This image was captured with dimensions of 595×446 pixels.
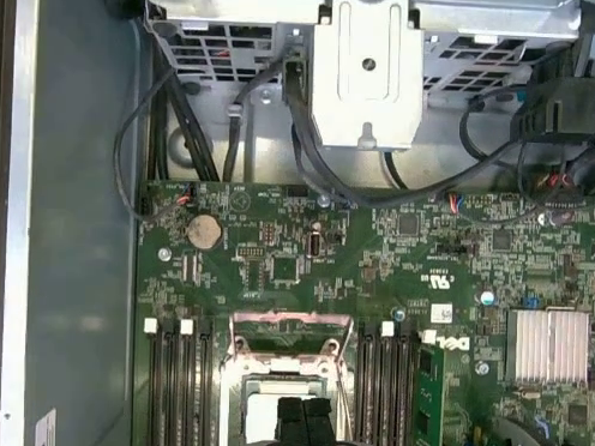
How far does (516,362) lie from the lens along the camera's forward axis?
28.5 cm

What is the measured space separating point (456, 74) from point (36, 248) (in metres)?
0.23

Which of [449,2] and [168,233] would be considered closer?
[449,2]

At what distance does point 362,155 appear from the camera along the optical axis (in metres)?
0.30

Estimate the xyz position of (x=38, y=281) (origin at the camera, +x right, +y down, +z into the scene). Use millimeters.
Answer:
(-89, 20, 159)

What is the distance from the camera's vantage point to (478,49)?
0.23 m

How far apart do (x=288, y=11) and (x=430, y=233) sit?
6.08 inches

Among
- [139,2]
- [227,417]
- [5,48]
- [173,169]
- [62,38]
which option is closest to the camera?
[5,48]

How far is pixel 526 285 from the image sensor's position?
0.973 feet

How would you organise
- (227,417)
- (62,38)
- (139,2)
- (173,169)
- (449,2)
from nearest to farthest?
(62,38), (449,2), (139,2), (227,417), (173,169)

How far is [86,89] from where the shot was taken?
0.20 meters

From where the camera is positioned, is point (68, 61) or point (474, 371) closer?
point (68, 61)

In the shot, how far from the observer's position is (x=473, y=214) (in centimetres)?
29.5

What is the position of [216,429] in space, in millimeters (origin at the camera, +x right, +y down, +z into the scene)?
(-49, 124, 280)

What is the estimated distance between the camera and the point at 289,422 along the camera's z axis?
13.4 centimetres

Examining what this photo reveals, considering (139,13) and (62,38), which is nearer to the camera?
(62,38)

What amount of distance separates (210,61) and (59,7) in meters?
0.10

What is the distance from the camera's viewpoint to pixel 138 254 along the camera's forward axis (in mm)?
281

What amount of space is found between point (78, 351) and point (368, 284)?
0.543ft

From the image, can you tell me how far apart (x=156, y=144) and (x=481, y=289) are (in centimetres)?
21.9

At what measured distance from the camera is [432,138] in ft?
1.01

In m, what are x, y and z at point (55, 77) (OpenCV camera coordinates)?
(-0.086, -0.052, 0.166)

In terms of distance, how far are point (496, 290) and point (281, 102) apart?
17.7cm
